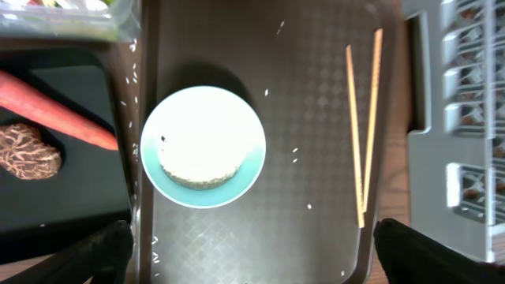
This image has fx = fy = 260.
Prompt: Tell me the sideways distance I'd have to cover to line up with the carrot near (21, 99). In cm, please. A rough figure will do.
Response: left 21 cm

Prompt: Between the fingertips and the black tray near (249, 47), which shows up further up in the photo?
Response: the black tray near (249, 47)

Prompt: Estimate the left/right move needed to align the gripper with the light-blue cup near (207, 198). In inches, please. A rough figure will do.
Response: left 2 in

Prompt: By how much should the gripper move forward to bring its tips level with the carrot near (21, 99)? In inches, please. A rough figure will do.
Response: approximately 6 in

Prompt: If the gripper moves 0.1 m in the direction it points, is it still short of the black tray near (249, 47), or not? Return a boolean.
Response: true

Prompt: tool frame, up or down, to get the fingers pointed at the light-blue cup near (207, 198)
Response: down

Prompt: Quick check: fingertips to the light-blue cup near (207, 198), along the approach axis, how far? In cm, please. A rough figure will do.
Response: approximately 15 cm

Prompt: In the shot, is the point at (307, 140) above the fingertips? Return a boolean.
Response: true

